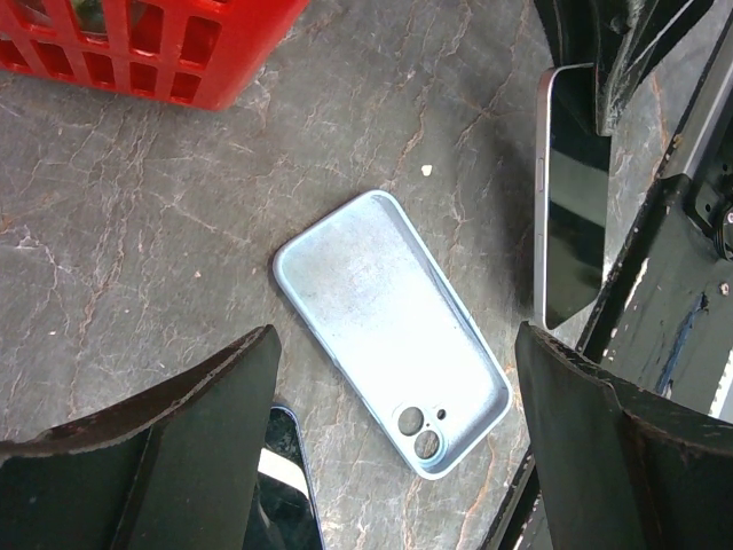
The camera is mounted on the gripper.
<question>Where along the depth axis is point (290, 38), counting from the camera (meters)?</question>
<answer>Somewhere near 0.261m.</answer>
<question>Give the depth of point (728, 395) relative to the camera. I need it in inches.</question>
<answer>14.3in, roughly.</answer>
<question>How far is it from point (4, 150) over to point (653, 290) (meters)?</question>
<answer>I get 0.385m.</answer>
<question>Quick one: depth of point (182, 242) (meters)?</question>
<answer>Roughly 0.239m from the viewpoint.</answer>
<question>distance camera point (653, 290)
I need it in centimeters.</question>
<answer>34.2cm or so.</answer>
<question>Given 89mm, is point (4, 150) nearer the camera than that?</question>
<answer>Nope</answer>
